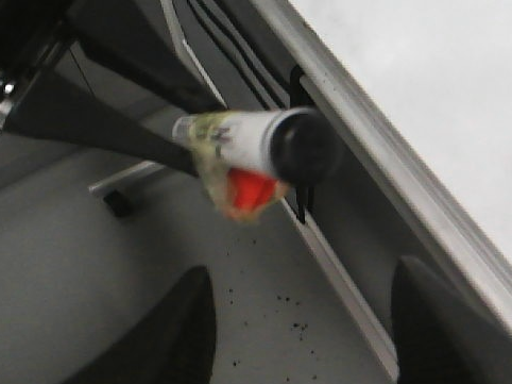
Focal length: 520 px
[request] the cap at 305,145 less than 3 inches from the end effector fingertips
Answer yes or no.
[reply] yes
